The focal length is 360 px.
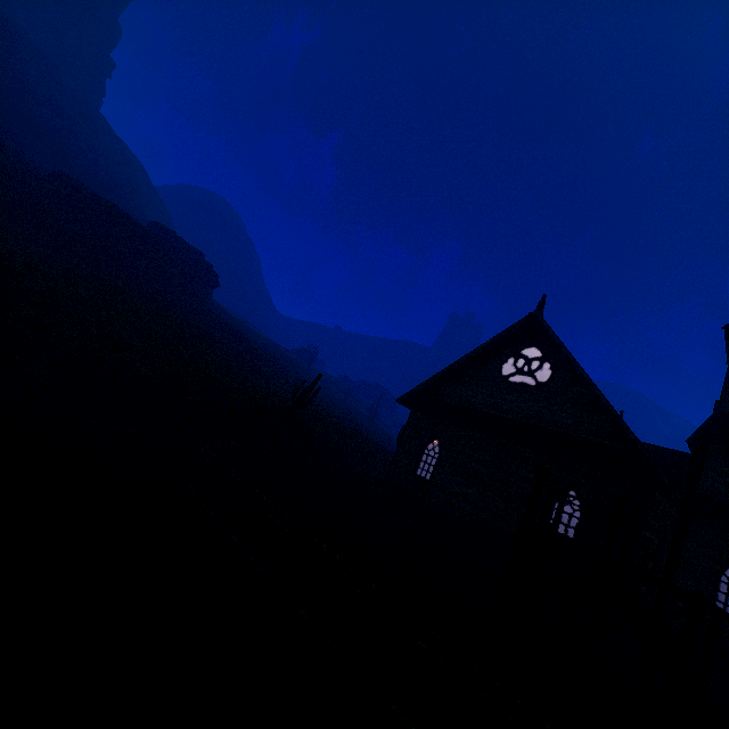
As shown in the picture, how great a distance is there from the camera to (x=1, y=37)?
41094 millimetres

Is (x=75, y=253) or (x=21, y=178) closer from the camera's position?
(x=75, y=253)

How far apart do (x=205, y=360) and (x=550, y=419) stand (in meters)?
17.8

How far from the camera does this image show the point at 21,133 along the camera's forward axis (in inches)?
1497

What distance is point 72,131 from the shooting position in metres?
46.8

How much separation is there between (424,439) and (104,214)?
33.4 metres

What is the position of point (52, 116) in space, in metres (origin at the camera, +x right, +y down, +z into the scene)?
(-38.11, -30.31, 44.59)

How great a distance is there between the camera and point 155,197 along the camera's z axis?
217 ft

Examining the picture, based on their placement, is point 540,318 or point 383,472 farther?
point 383,472

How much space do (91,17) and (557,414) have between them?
8131 cm

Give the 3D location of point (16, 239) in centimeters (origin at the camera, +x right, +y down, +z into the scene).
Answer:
(-2096, -751, 2195)

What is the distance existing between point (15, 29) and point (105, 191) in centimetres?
1987

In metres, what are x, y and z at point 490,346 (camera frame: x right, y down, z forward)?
(5.68, -0.80, 16.44)

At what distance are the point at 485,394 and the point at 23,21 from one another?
78859 mm

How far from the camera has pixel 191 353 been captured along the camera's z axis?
2023cm

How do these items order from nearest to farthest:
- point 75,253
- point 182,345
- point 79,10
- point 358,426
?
point 182,345
point 75,253
point 358,426
point 79,10

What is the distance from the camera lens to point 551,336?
14.5 metres

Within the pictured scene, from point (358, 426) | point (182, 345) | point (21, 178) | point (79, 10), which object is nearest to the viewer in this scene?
point (182, 345)

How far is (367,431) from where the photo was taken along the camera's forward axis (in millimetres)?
46188

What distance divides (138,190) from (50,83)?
14208 mm

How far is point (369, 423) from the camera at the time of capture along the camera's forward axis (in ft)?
188

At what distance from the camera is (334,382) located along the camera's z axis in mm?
75938

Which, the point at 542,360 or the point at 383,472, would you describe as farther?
the point at 383,472
